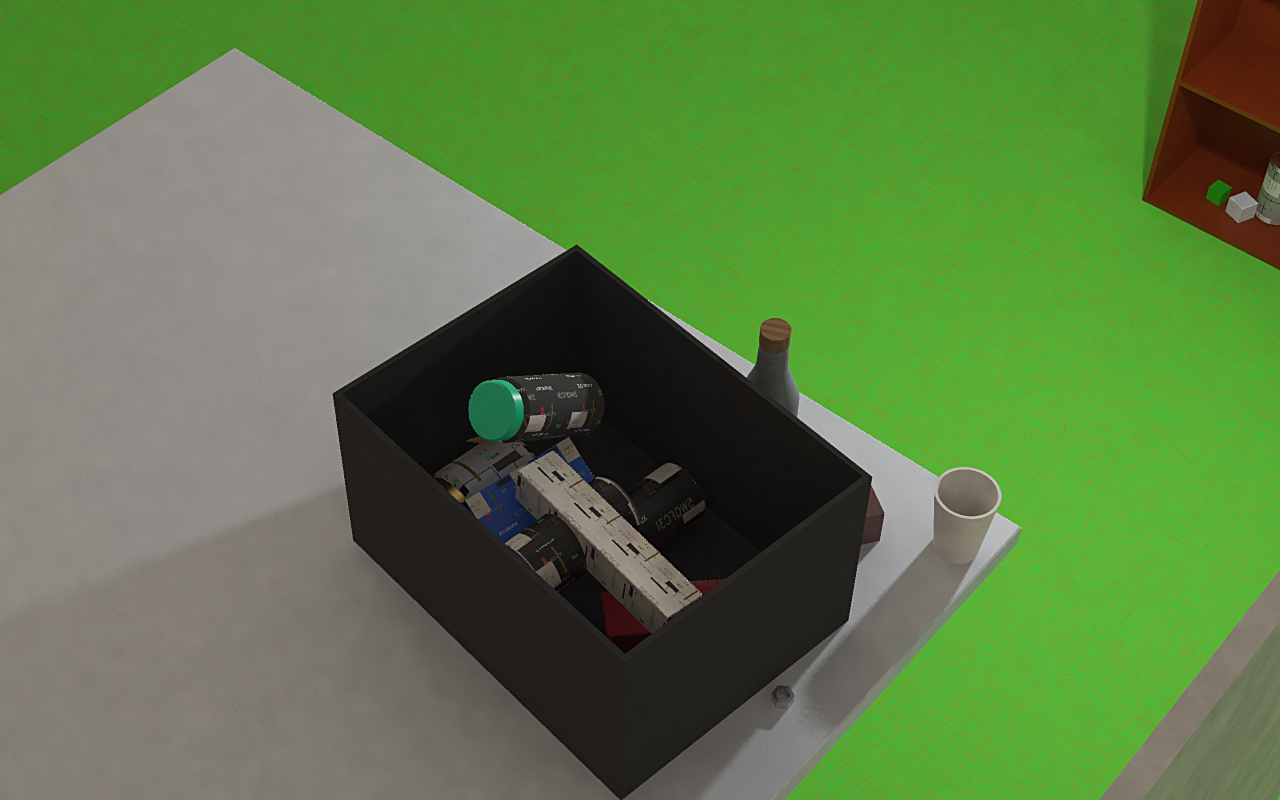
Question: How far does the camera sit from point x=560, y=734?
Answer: Approximately 6.1 feet.

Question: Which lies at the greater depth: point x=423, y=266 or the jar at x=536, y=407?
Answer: Point x=423, y=266 is further.

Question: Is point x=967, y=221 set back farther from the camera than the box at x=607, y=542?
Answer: Yes.

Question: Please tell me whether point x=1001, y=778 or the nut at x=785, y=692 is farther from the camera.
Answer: Farther: point x=1001, y=778

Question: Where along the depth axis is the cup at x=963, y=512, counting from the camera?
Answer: Maybe 6.6 feet.

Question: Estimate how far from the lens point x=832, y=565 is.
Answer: Depth: 6.1 feet.

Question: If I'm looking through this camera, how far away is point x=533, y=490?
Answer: 6.0 feet.

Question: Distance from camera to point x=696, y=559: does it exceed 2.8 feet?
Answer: Yes.

